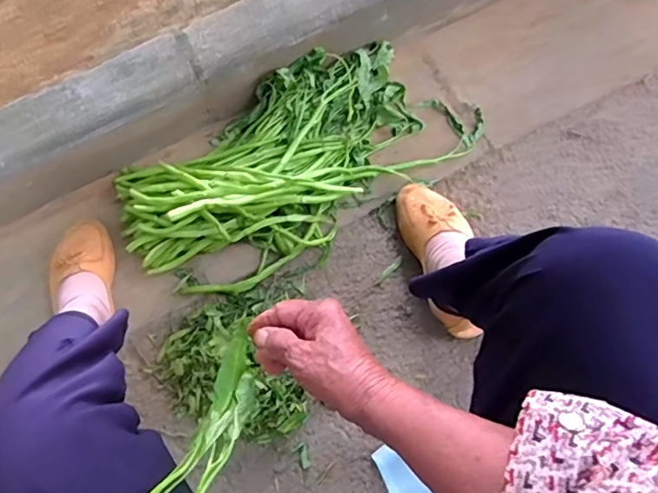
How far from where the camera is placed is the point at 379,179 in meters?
0.826

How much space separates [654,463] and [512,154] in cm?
64.8

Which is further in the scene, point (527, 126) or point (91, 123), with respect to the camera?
point (527, 126)

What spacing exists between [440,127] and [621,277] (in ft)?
1.798

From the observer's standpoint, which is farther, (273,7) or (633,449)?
(273,7)

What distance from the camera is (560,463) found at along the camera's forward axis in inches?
11.82

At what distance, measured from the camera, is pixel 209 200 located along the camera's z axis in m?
0.682

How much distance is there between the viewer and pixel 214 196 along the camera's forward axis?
27.71 inches

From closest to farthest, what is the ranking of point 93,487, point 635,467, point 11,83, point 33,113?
point 635,467 < point 93,487 < point 33,113 < point 11,83

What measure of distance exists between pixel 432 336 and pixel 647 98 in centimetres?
52.9

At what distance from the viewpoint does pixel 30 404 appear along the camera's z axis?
35.3 centimetres

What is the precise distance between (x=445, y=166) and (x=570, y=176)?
19.0cm

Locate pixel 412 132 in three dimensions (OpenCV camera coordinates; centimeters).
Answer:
(13.0, -18.3, 87.1)

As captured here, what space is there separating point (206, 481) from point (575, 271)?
0.301m

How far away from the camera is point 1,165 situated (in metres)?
0.655

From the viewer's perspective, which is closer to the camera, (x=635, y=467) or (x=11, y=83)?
(x=635, y=467)

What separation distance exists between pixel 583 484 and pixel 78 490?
0.959ft

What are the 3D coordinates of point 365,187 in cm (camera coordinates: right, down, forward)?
(5.4, -9.2, 83.9)

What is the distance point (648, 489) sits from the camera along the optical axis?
281 mm

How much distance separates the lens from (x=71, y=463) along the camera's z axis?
0.329 meters

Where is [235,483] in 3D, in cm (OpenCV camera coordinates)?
(-12.6, 31.7, 69.2)

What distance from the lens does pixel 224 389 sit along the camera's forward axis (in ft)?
1.453

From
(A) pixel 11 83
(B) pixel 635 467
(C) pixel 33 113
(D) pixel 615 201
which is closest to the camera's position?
(B) pixel 635 467
